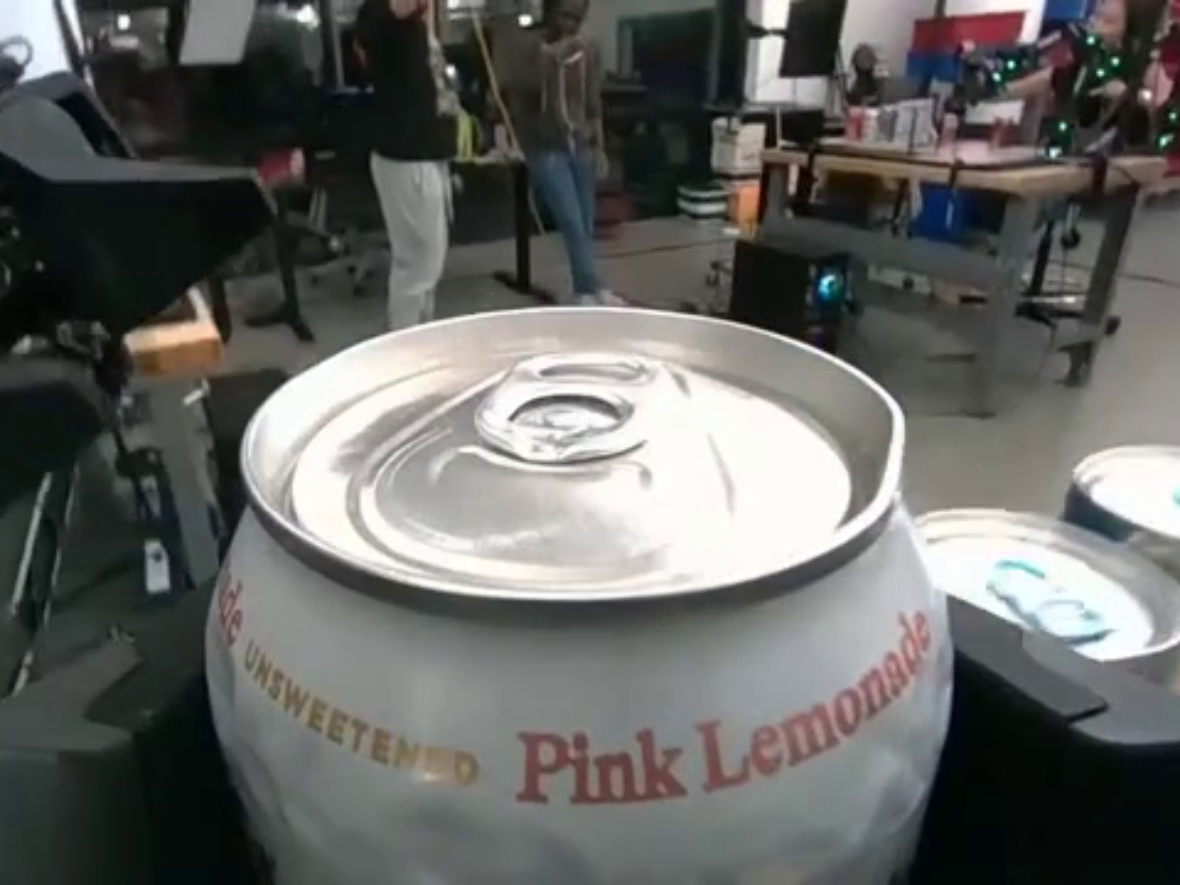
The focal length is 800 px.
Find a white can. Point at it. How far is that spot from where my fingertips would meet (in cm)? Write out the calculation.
Where the fingertips would meet: at (566, 570), depth ≈ 10.9 cm
White can: at (566, 591), depth ≈ 5.5 cm
Ahead = object depth - fingertip depth = 5.5 - 10.9 = -5.4 cm
Right of the fingertips ≈ -0.5 cm
Down from the fingertips ≈ -0.8 cm
Total distance = sqrt(ahead^2 + right^2 + down^2) = sqrt((-5.4)^2 + (-0.5)^2 + (-0.8)^2) = 5.5 cm
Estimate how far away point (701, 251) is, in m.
4.616
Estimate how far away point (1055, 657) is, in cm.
7.0
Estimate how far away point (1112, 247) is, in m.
2.778
